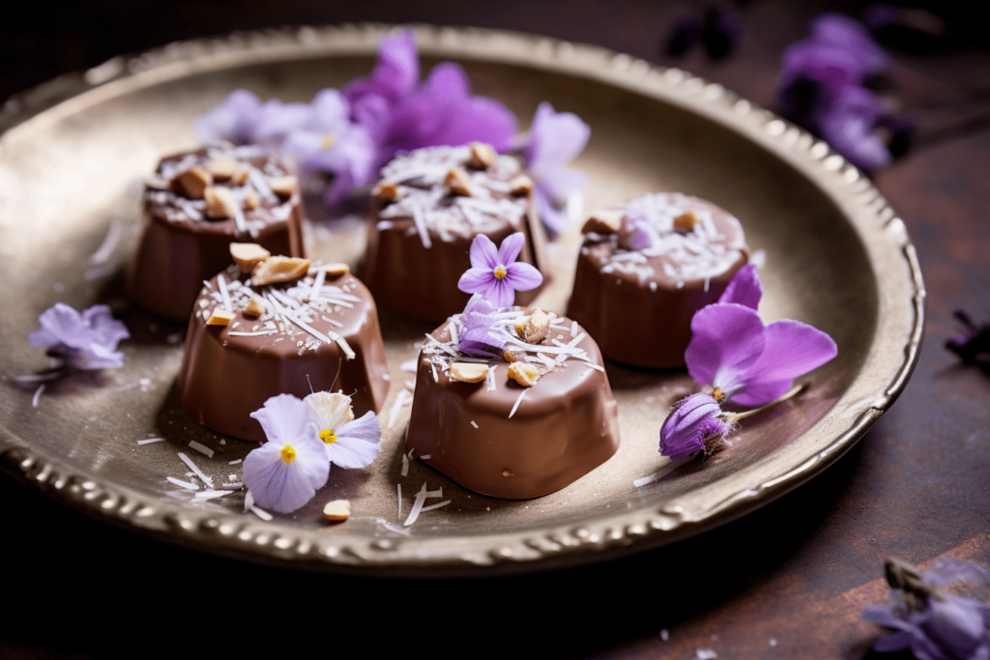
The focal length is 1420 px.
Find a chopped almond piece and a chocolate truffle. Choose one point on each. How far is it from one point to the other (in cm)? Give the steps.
Chopped almond piece: at (279, 271), depth ≈ 23.8 cm
Chocolate truffle: at (512, 413), depth ≈ 21.4 cm
Offset across the image ≈ 4.5 cm
Depth offset = 23.8 - 21.4 = 2.4 cm
Distance = √(offset across the image² + depth offset²) = √(4.5² + 2.4²) = 5.1 cm
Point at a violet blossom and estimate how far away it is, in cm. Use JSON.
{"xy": [836, 89], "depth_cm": 31.5}
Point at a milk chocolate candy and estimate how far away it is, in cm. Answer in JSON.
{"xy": [281, 348], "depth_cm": 22.5}
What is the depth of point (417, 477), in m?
0.225
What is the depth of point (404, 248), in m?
0.256
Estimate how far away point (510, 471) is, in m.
0.218
